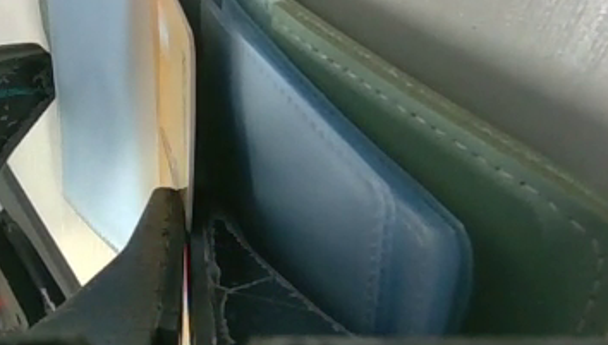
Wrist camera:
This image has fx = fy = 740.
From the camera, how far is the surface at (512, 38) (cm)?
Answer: 9.0 centimeters.
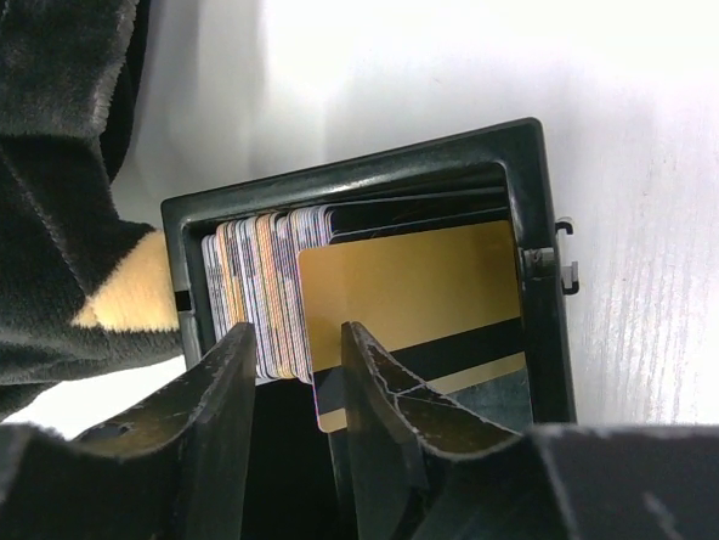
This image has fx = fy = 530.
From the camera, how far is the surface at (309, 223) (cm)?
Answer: 15.2 centimeters.
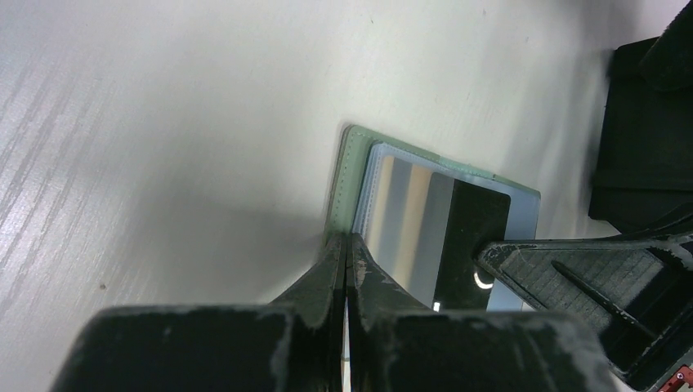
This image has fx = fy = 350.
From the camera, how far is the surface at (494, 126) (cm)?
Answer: 20.8 centimeters.
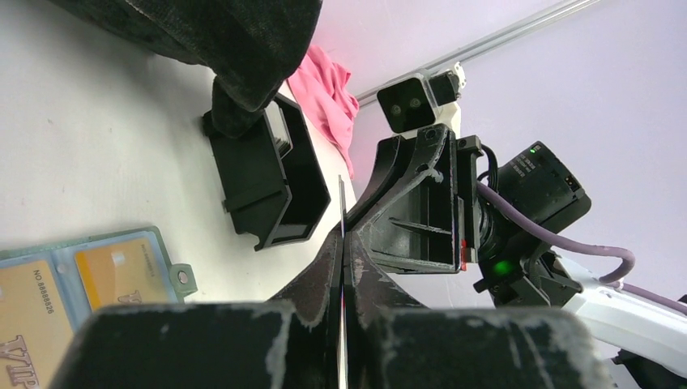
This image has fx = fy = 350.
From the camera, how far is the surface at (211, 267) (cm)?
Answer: 32.9 centimeters.
